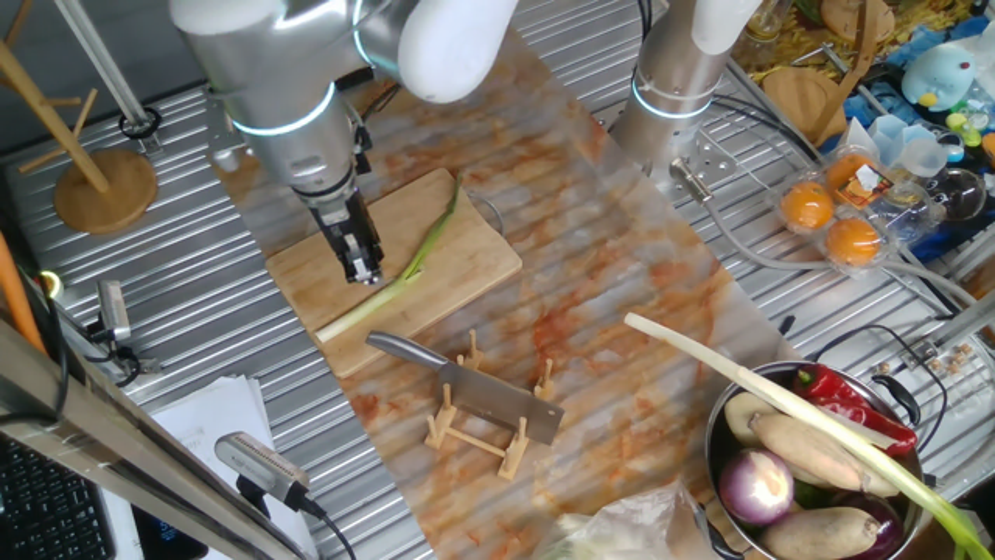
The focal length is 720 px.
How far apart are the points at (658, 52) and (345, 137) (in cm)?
52.0
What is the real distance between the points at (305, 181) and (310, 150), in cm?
4.0
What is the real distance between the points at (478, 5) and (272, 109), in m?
0.201
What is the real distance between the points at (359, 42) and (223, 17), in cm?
10.9
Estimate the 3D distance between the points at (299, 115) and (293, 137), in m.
0.027
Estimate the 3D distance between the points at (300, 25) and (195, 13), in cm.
7.9
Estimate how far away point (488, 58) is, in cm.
60.1
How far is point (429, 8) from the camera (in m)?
0.548
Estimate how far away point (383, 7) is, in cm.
56.8
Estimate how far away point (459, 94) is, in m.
0.605
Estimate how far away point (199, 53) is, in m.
0.576
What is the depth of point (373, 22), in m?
0.576
